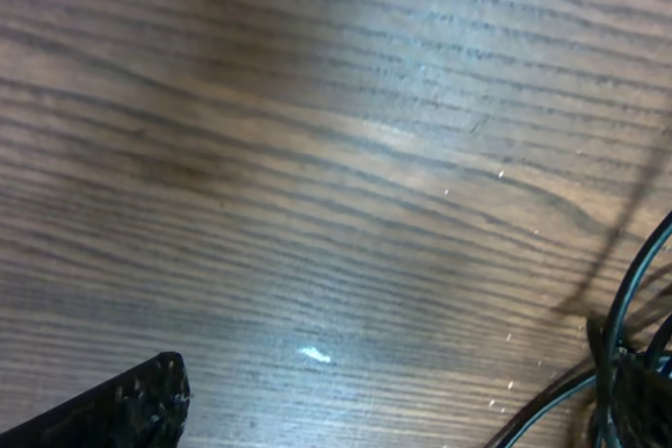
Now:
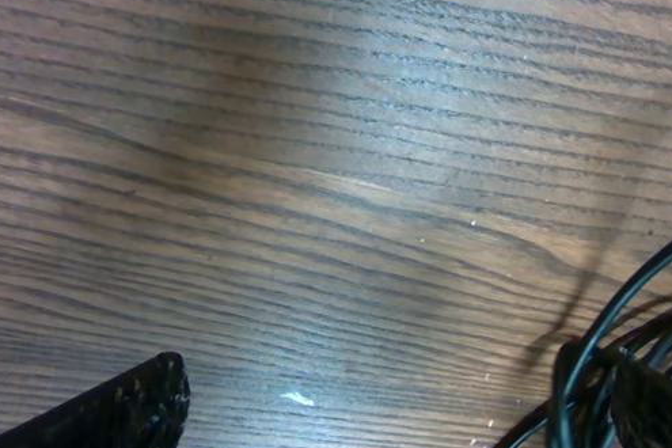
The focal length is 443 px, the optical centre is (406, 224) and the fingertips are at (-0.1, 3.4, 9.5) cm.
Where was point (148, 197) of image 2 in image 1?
[158, 138]
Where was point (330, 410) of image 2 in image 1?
[347, 367]
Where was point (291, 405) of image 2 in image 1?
[307, 361]
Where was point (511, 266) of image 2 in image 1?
[538, 222]
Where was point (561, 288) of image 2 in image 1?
[589, 247]
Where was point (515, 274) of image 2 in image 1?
[542, 230]
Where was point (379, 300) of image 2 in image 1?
[400, 254]
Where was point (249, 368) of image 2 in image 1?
[264, 322]
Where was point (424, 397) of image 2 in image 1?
[443, 356]
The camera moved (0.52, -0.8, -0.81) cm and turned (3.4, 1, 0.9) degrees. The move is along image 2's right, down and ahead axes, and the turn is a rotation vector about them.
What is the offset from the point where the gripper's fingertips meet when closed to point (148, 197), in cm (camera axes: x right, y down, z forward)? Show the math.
In image 1: (158, 138)
Lens distortion: small
Corrected for the turn = (158, 138) rotated by (-3.4, -1, -0.9) degrees = (149, 168)
Disparity in y = 168 − 197 = -29 px
Pixels from centre = 168 − 224 = -56 px
Depth = (focal length × move down − pixels from centre × move ahead) ÷ disparity = (443 × (-0.8) − (-56) × (-0.81)) ÷ (-29) = (-354.4 − 45.36) ÷ (-29) = -399.76 ÷ (-29) = 13.8 cm
Right of the camera = (x − centre x) × depth ÷ focal length = (148 − 406) × 13.8 ÷ 443 = -8.0 cm
Down from the camera = (y − centre y) × depth ÷ focal length = (197 − 224) × 13.8 ÷ 443 = -0.8 cm
Offset = (right, down, depth) − fingertips = (-8.0, -0.8, 13.8) − (-0.1, 3.4, 9.5) = (-7.9, -4.2, 4.3) cm
Between the fingers? no
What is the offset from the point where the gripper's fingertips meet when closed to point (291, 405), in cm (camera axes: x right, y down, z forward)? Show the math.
In image 1: (307, 361)
Lens distortion: small, but there's too little parallax to triangulate reliably
Depth ≈ 16.2 cm
Right of the camera = (x − centre x) × depth ÷ focal length = (291 − 406) × 16.2 ÷ 443 = -4.2 cm
Down from the camera = (y − centre y) × depth ÷ focal length = (405 − 224) × 16.2 ÷ 443 = 6.6 cm
Offset = (right, down, depth) − fingertips = (-4.2, 6.6, 16.2) − (-0.1, 3.4, 9.5) = (-4.1, 3.2, 6.7) cm
Between the fingers? no
